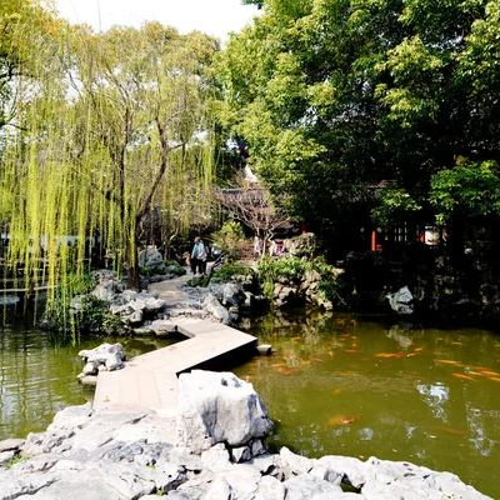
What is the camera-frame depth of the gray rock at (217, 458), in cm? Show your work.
Edges: (203, 466), (229, 452)
True span parallel to the image plane: about 21.5 cm
Apparent span = sqrt((229 - 203)^2 + (466 - 452)^2) = 30 px
Focal length: about 450 px
Depth = focal length * true span / apparent span = 450 * 21.5 / 30 = 322.5 cm
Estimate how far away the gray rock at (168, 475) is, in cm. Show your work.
Edges: (154, 471), (186, 471)
True span parallel to the image plane: about 20.7 cm
Apparent span = 186 - 154 = 32 px
Depth = focal length * true span / apparent span = 450 * 20.7 / 32 = 291.1 cm
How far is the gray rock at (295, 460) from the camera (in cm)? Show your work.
Edges: (279, 462), (313, 462)
True span parallel to the image plane: about 25.5 cm
Apparent span = 313 - 279 = 34 px
Depth = focal length * true span / apparent span = 450 * 25.5 / 34 = 337.5 cm
